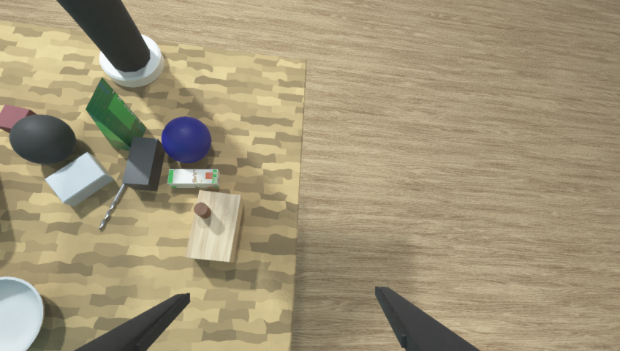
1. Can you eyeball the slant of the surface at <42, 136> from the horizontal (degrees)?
34°.
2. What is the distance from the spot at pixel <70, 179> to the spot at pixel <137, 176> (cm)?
8.8 cm.
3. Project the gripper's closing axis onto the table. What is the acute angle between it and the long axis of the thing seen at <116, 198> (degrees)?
70°.
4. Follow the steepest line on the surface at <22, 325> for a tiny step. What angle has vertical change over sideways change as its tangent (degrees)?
0°.
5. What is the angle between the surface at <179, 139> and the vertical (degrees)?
68°.
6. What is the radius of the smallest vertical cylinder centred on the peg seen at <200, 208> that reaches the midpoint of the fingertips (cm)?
12.0 cm.
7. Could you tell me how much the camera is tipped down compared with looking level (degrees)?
71°.
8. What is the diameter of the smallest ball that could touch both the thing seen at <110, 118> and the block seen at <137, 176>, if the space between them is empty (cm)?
0.6 cm.
